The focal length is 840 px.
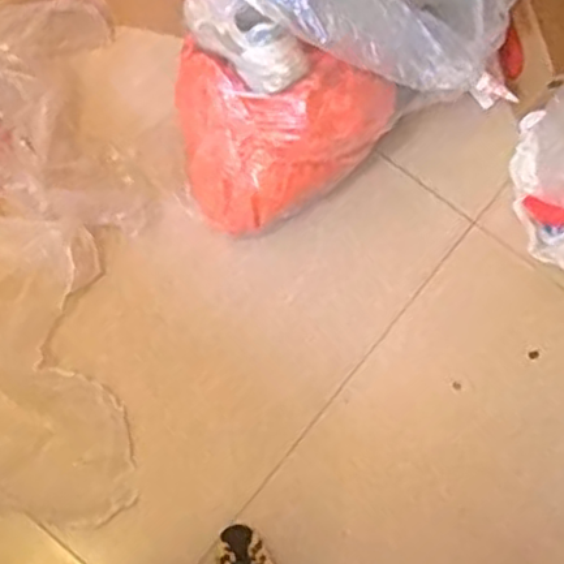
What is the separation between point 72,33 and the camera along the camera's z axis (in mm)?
1435

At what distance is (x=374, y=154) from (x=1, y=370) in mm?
682

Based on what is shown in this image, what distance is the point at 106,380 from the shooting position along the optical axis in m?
1.284

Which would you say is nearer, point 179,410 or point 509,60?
point 179,410

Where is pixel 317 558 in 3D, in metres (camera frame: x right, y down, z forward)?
(0.051, 0.408, 1.233)

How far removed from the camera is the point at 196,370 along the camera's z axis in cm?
128.4

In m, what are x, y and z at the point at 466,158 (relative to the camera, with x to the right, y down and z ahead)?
(0.303, -0.202, 1.407)

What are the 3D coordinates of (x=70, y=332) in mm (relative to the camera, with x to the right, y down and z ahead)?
(-331, 80, 1304)

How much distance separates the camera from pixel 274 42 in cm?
113.4

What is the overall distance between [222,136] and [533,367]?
0.609 metres

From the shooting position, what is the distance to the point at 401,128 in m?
1.412

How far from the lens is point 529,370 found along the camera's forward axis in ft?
4.414

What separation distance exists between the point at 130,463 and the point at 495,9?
0.866 m

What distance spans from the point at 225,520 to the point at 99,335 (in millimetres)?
344

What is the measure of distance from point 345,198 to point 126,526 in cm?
62.1

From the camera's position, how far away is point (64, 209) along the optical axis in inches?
48.19

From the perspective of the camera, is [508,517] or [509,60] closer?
[508,517]

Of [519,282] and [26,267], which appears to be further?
[519,282]

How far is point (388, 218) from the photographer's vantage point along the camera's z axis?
139.0 centimetres

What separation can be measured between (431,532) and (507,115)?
689 millimetres

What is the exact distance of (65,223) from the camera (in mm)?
1228
